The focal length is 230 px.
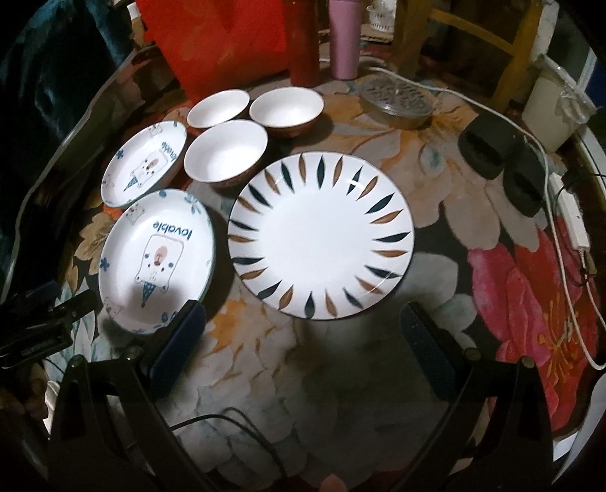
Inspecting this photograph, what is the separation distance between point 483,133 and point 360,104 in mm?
234

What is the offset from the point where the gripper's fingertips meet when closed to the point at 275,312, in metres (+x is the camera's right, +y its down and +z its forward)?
(-0.026, 0.037, 0.108)

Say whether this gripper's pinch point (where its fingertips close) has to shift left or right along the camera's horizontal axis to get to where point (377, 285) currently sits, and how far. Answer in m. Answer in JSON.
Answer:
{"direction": "right", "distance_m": 0.077}

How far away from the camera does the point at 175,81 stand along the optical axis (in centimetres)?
49.1

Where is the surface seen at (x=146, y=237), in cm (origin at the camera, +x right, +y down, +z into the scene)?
(-21.3, -0.7, 27.5)

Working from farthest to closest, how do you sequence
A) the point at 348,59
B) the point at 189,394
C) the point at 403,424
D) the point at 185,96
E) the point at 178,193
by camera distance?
the point at 185,96, the point at 348,59, the point at 178,193, the point at 189,394, the point at 403,424

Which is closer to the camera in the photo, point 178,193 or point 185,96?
point 178,193

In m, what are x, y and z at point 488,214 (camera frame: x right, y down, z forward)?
(0.284, -0.041, 0.263)

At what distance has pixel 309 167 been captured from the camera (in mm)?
287

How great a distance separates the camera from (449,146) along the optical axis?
0.319 meters

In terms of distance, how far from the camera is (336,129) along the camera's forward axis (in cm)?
34.0

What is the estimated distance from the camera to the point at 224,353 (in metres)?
0.221

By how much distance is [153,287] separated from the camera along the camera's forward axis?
0.246 meters

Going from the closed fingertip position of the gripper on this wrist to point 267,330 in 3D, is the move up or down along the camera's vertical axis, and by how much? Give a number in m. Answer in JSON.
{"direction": "down", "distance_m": 0.056}

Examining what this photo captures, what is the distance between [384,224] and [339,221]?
5.3cm

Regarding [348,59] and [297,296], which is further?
[348,59]

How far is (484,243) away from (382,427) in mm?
265

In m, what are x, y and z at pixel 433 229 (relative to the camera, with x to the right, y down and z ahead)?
(0.170, -0.016, 0.261)

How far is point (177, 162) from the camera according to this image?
0.290 m

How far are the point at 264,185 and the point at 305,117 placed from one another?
147 mm

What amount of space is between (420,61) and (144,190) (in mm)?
787

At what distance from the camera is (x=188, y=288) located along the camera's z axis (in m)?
0.243

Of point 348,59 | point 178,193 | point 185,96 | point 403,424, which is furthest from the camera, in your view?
point 185,96

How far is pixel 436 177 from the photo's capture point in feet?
0.960

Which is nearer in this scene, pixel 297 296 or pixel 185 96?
pixel 297 296

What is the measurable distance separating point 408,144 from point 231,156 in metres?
0.274

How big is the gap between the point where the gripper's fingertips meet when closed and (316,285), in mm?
112
